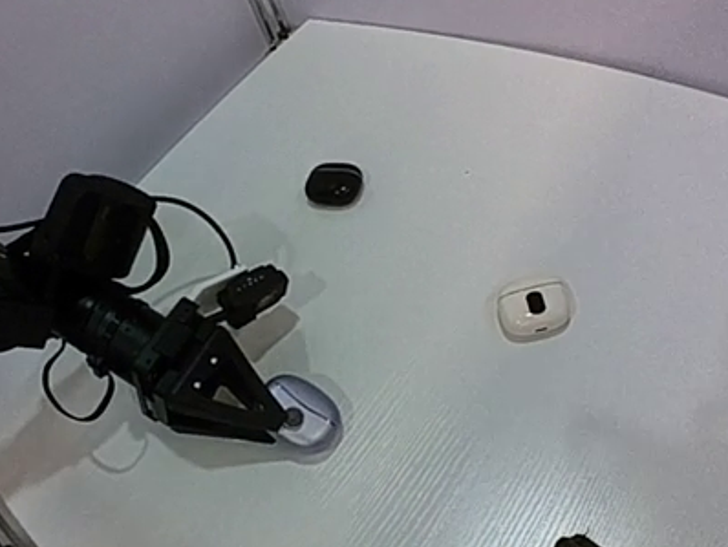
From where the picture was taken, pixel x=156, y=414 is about 42.3cm away.
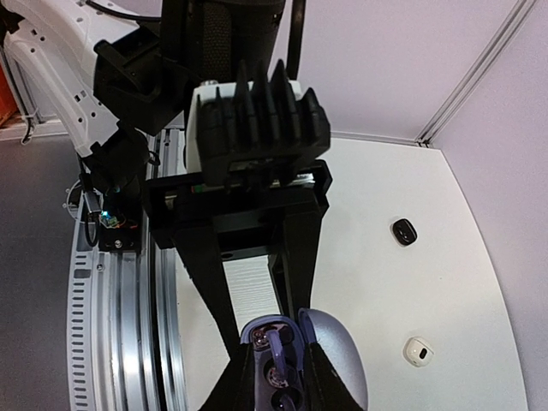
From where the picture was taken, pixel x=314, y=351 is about 8.3cm away.
